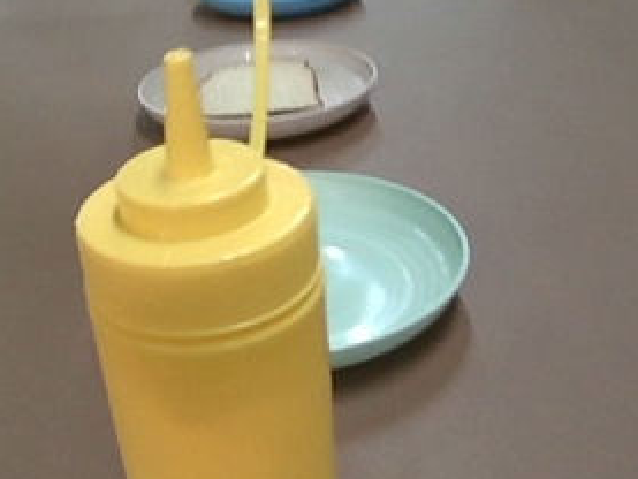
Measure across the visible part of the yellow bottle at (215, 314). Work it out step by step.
Real span ≈ 6.0 cm
Endpoints: (93, 331), (326, 299)
Span in the image = sqrt((326 - 93)^2 + (331 - 299)^2) = 235 px
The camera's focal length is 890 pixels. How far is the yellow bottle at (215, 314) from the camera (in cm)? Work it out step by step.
Depth = focal length * real span / span in the image = 890 * 6.0 / 235 = 22.7 cm
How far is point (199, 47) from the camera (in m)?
0.915
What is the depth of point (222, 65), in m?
0.803
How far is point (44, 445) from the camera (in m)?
0.400
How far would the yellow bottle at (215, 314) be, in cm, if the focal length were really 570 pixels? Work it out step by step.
Depth = focal length * real span / span in the image = 570 * 6.0 / 235 = 14.6 cm
